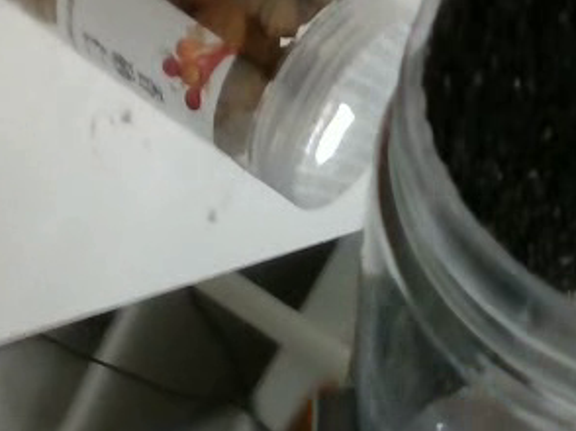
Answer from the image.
distance from camera to point 240,145?
=> ~0.332 meters
From the camera, how far is point 136,241?
=> ~0.547 meters
Distance, point 10,320 to point 118,337?
=> ~0.938 meters
Depth to point 10,320, please.
=> ~0.493 meters
Which one is deeper in the image, point 36,16 or point 140,275?
=> Point 140,275
Tell which is farther away: point 118,337 or point 271,49.
=> Point 118,337
